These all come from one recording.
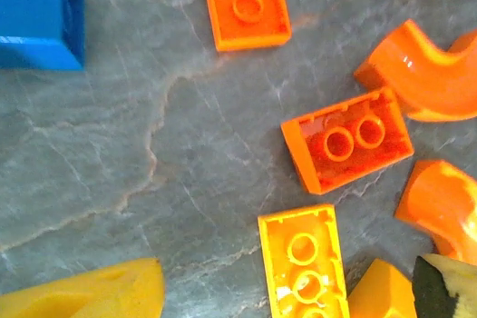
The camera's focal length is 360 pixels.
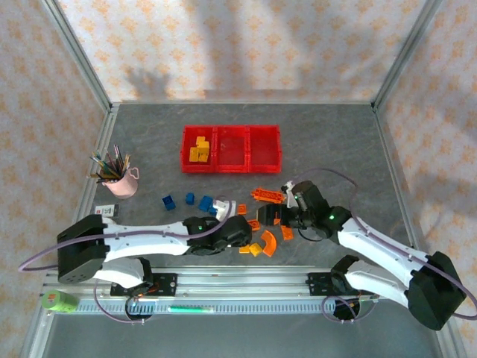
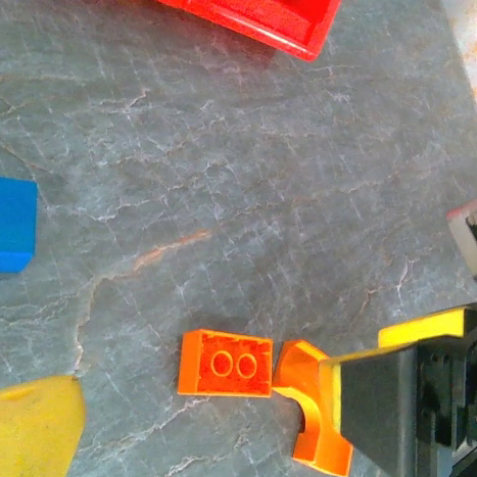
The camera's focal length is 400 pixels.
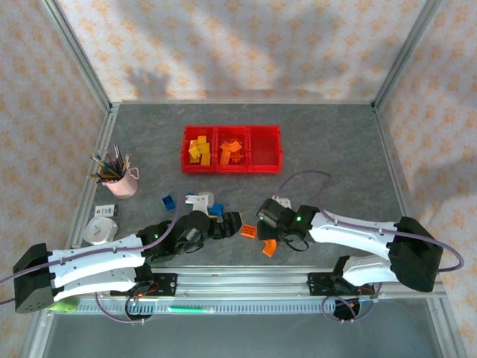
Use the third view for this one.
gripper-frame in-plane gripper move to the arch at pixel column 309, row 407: Right 0.8 inches and down 5.0 inches.
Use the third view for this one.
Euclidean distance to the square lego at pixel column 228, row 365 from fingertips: 4.9 inches.
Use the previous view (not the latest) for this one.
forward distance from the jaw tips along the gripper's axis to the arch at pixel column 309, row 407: 4.4 inches.
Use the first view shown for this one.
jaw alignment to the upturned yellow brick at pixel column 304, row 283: Right 0.3 inches and down 1.8 inches.
